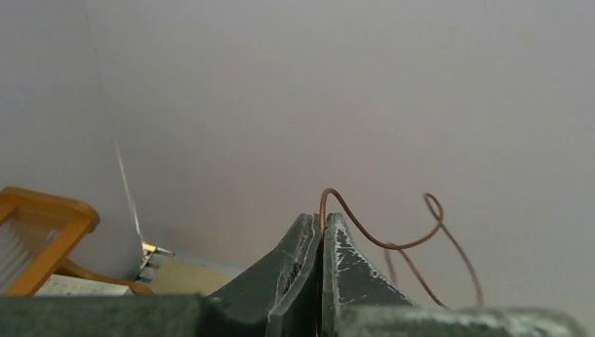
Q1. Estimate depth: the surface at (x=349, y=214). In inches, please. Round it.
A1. approximately 24 in

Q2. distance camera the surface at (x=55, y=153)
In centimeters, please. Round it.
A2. approximately 55 cm

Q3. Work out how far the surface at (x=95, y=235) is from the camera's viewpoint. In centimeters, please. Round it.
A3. approximately 67 cm

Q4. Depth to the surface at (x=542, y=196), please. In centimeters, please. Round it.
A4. approximately 50 cm

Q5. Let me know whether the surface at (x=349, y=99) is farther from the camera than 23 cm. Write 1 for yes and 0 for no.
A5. 1

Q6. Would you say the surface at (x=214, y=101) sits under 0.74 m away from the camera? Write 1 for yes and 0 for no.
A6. 1

